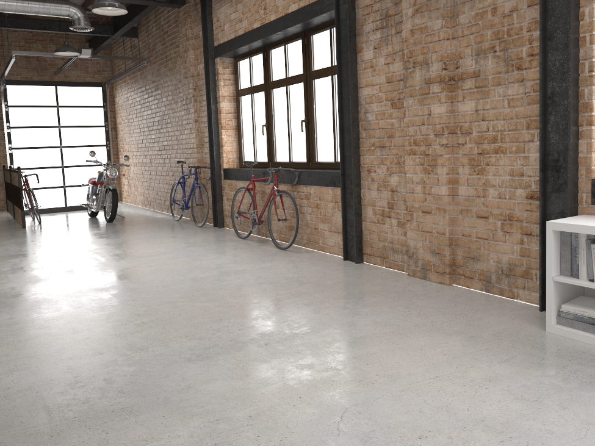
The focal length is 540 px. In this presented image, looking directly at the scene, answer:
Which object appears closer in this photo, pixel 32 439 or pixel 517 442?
pixel 517 442

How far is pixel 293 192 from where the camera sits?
21.3ft

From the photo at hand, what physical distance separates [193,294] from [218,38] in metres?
4.63

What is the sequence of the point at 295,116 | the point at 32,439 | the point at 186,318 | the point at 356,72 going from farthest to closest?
the point at 295,116 → the point at 356,72 → the point at 186,318 → the point at 32,439

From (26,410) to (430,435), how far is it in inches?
73.6

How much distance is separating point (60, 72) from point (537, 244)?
475 inches

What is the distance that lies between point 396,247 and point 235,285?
1521 millimetres

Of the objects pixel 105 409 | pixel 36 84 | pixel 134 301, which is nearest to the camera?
pixel 105 409

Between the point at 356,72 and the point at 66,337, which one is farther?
the point at 356,72

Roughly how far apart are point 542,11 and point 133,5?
801 centimetres

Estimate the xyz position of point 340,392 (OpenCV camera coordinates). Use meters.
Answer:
(0.21, 0.82, 2.66)

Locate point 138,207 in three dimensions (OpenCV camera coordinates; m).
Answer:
(-3.53, -0.34, 12.03)

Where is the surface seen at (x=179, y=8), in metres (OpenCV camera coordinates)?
(-1.96, -3.55, 8.80)

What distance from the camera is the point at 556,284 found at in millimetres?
3281

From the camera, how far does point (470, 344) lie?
10.5 feet

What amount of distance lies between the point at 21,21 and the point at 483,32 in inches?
361

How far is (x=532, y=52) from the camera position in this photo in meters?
3.62

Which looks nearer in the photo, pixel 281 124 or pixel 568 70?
pixel 568 70

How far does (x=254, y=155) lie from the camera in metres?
7.83

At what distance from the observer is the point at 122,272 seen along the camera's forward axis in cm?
552

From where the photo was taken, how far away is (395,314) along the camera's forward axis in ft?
12.5

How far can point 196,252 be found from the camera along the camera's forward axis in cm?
644

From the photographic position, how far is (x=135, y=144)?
39.6 ft
